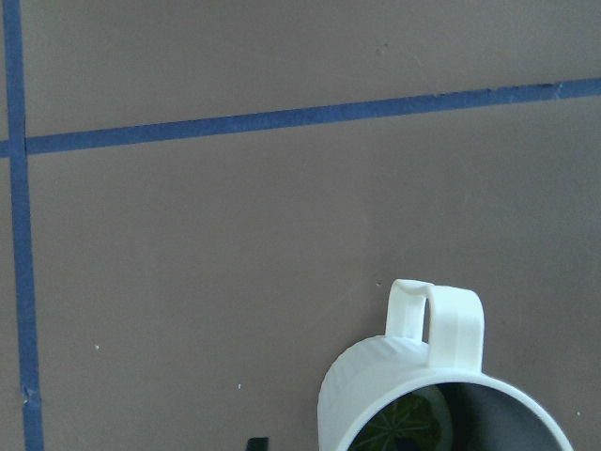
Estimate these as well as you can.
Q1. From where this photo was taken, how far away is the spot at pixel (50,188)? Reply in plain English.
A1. The spot at pixel (50,188) lies at roughly 238 mm from the camera.

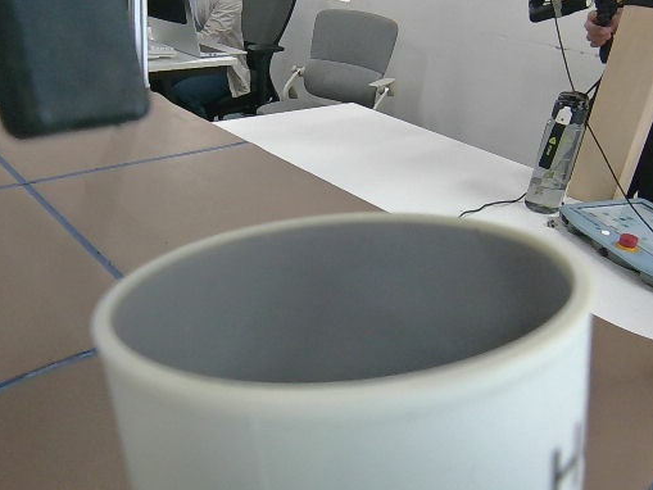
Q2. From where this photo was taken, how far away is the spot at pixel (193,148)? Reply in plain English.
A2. The spot at pixel (193,148) lies at roughly 1037 mm from the camera.

